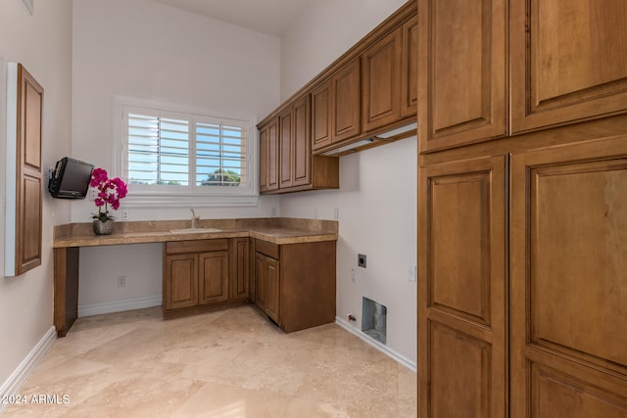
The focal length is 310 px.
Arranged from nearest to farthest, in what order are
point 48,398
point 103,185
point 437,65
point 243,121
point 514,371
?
point 514,371 < point 437,65 < point 48,398 < point 103,185 < point 243,121

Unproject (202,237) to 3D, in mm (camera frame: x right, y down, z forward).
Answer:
(-1230, 314, 3436)

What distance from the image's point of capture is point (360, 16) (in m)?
2.91

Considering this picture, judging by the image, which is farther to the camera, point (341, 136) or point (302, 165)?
point (302, 165)

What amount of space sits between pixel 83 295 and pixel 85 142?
68.0 inches

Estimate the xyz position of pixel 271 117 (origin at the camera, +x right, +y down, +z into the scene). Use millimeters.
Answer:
(-524, -1147, 3912)

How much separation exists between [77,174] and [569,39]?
3.53 metres

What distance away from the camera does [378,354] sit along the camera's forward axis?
2.54 metres

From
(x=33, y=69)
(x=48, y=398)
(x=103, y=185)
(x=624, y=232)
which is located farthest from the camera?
(x=103, y=185)

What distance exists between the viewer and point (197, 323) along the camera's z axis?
3234 millimetres

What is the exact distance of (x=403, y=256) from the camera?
7.97ft

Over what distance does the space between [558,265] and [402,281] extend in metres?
1.56

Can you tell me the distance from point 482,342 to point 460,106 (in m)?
0.89

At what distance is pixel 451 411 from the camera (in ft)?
4.09

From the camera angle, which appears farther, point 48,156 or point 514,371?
point 48,156

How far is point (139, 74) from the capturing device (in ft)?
12.3

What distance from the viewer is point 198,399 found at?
195cm

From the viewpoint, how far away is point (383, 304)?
2641 mm

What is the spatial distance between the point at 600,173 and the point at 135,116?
166 inches

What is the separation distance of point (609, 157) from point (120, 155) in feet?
13.8

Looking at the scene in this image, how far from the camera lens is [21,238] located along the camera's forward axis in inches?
77.2

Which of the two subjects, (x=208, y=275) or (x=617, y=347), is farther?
(x=208, y=275)

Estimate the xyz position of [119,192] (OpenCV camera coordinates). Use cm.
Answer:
(-204, -17, 326)
